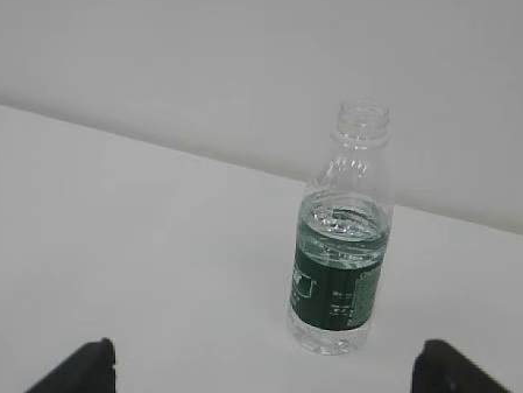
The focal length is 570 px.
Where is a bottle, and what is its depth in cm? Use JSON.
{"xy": [346, 206], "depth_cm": 34.8}
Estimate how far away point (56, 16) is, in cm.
62.8
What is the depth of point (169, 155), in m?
0.630
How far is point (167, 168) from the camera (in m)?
0.608
